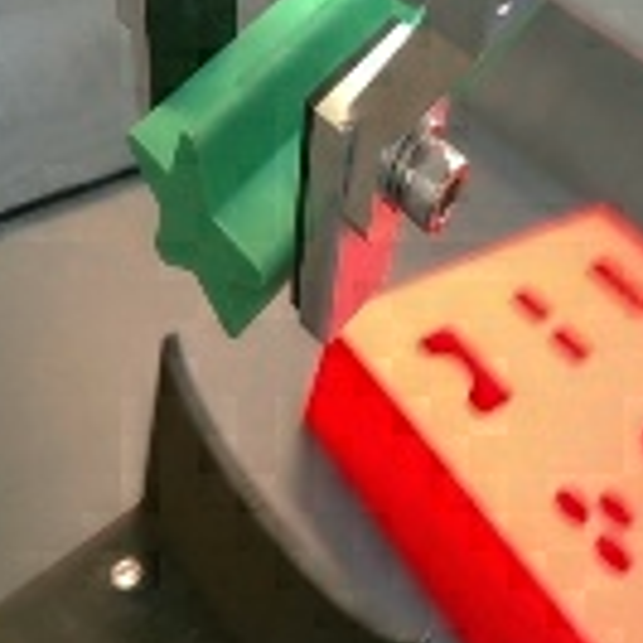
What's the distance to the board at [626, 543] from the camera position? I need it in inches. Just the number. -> 12
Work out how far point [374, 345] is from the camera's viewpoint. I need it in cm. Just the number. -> 35
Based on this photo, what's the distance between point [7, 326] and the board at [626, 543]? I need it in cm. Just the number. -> 29
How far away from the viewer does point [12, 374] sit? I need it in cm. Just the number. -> 34
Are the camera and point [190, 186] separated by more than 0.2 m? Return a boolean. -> false
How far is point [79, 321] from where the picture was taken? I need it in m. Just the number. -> 0.37
